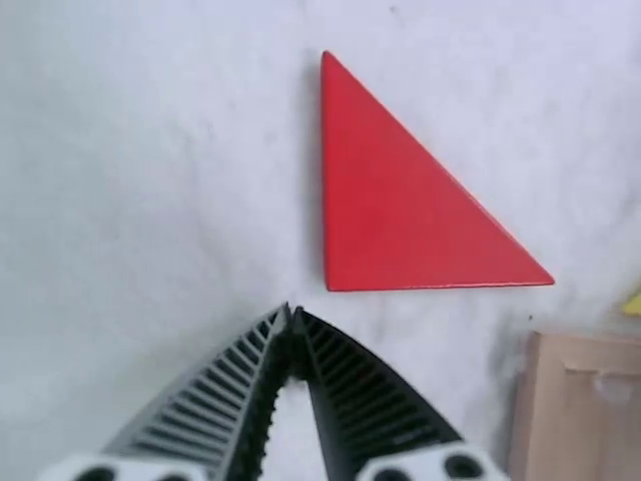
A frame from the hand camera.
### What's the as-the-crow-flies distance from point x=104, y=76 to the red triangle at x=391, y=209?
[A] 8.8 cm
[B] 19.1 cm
[A] 8.8 cm

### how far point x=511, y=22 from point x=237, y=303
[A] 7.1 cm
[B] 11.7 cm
[B] 11.7 cm

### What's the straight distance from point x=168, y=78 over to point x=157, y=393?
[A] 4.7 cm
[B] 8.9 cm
[B] 8.9 cm

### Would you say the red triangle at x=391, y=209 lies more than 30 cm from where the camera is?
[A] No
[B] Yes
[A] No

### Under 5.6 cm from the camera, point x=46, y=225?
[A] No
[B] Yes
[A] No

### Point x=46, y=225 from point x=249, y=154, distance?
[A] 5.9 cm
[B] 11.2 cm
[A] 5.9 cm

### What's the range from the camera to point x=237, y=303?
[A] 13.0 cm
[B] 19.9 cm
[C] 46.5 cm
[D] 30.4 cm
[A] 13.0 cm

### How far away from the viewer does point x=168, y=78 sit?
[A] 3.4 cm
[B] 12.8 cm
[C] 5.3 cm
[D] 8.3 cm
[B] 12.8 cm

